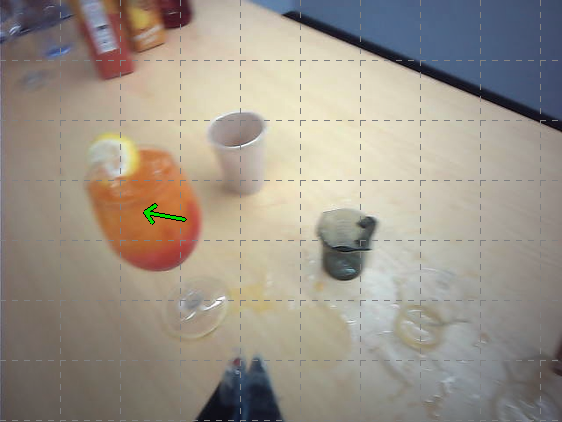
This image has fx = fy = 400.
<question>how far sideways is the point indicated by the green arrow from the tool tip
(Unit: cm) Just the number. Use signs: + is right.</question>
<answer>-9.5</answer>
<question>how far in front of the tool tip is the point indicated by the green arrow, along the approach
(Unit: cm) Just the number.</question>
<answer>17.7</answer>
